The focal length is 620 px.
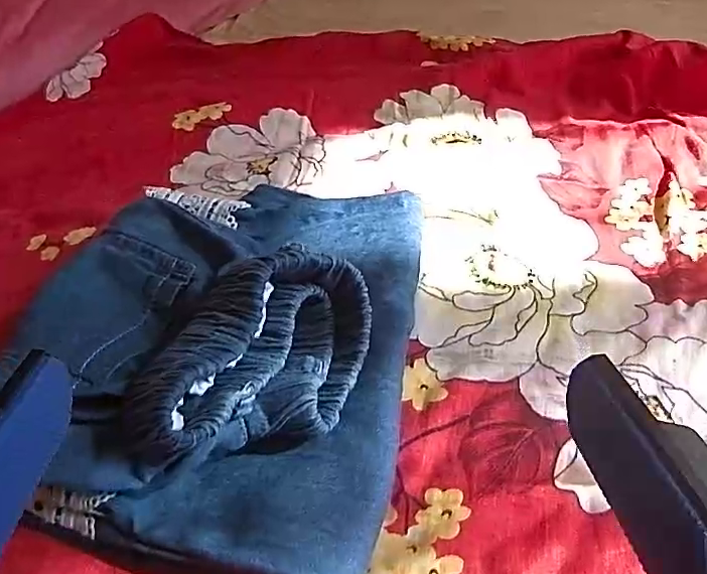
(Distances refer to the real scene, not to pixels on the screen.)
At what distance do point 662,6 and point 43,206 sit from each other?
94.1 cm

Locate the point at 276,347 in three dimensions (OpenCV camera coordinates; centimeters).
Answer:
(-3.2, 2.6, 25.8)

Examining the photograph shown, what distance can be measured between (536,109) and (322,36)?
26.1 centimetres

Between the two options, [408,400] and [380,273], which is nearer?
[408,400]

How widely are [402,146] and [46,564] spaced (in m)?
0.365

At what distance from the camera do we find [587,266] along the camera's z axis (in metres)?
0.347

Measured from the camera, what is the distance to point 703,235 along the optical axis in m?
0.352

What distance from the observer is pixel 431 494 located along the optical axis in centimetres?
24.1

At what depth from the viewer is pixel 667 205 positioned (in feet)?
1.261

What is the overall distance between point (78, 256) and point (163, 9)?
1.915 ft

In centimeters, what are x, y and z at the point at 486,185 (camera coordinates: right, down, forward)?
(9.2, -6.7, 41.2)

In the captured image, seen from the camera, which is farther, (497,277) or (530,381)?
(497,277)

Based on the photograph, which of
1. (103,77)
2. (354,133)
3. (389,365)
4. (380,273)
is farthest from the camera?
(103,77)

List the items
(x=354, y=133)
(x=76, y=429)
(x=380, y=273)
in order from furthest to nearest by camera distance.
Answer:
1. (x=354, y=133)
2. (x=380, y=273)
3. (x=76, y=429)

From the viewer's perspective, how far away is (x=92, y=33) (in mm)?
663

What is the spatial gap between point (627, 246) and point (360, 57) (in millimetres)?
345

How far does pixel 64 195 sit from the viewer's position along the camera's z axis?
0.433 meters

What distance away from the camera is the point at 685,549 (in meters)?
0.071

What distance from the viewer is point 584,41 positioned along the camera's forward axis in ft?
1.692

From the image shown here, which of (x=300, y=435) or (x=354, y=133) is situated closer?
(x=300, y=435)

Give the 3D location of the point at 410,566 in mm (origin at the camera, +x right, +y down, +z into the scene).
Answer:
(22, 108, 220)

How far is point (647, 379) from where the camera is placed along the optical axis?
265 millimetres

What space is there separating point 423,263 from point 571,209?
0.393 ft
